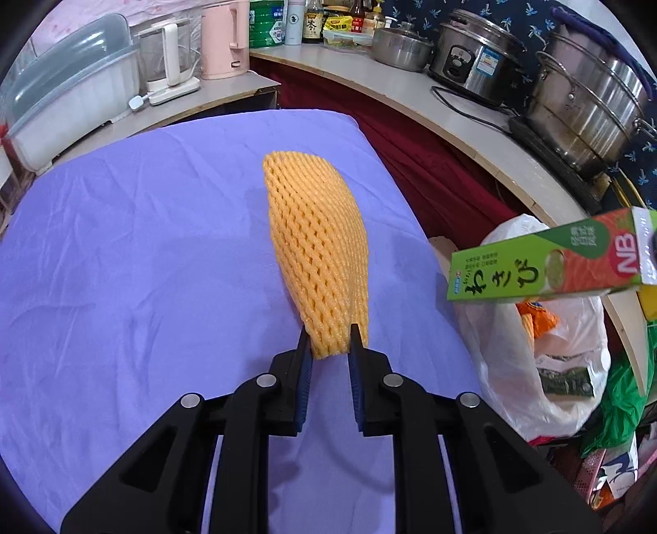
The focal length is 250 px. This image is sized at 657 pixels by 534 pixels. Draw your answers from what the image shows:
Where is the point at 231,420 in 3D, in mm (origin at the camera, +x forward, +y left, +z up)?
(55, 26, -41)

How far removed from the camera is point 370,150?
0.307 metres

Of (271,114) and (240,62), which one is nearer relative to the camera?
(271,114)

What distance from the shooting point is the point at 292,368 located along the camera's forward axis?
83 mm

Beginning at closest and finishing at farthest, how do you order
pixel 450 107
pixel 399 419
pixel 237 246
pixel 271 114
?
pixel 399 419, pixel 237 246, pixel 271 114, pixel 450 107

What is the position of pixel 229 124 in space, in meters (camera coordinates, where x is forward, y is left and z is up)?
(0.305, 0.145, 0.207)

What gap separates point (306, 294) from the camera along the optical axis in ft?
0.388

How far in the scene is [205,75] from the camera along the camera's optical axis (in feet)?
1.611

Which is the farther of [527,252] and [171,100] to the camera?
[171,100]

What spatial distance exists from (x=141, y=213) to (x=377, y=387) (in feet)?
0.862

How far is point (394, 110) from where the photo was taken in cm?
39.3

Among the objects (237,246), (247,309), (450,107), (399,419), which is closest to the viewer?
(399,419)

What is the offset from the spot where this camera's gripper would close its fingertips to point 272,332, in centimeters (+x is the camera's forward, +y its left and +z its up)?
(3.9, 4.0, -1.2)

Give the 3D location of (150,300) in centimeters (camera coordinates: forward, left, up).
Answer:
(16.3, 14.3, -2.7)

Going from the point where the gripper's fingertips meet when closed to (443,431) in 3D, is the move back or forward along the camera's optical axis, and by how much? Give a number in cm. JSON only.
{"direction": "back", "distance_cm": 7.0}

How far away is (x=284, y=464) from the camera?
12.3cm

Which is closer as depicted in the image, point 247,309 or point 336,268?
point 336,268

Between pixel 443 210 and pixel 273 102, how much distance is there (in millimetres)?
484

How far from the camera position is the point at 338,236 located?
12.9cm

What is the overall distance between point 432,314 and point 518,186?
0.255 m

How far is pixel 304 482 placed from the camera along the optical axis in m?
0.118

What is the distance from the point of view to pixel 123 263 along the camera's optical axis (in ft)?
0.567

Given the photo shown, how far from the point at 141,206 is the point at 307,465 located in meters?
0.278

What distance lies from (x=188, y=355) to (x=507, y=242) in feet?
0.745

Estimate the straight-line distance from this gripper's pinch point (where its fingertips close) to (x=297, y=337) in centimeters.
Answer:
4.8

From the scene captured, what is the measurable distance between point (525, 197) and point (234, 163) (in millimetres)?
391

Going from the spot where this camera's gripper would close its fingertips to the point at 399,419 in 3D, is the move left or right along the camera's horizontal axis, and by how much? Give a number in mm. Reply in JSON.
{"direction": "right", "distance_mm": 20}
